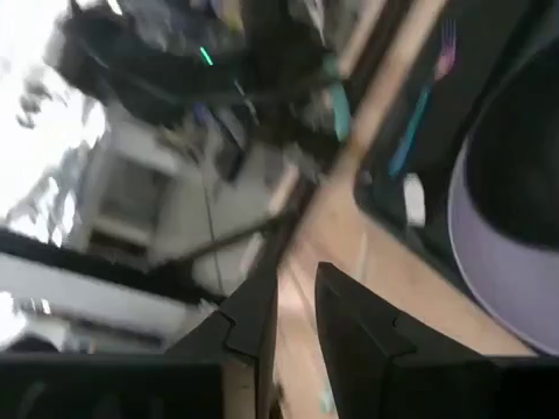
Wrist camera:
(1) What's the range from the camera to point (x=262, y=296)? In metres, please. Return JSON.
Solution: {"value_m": 0.081}
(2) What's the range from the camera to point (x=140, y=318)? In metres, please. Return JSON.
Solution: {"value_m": 4.248}
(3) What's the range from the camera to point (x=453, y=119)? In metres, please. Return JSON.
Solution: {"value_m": 0.428}
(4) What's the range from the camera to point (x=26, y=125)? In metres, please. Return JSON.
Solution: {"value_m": 3.428}
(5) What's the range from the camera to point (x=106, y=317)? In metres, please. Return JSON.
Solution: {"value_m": 4.130}
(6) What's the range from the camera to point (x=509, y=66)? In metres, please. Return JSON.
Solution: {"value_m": 0.392}
